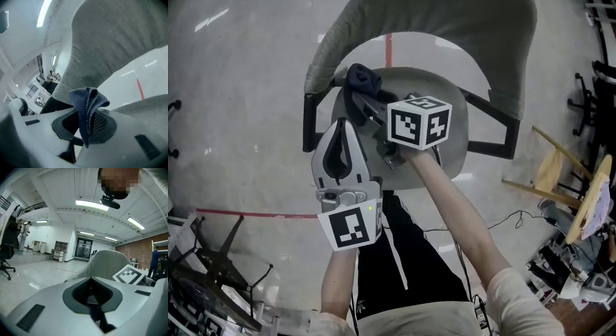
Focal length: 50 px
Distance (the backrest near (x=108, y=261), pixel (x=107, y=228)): 3.73 metres.
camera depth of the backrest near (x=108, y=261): 0.31 metres.
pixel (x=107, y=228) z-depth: 3.20 metres.
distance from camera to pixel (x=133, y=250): 2.87 metres.
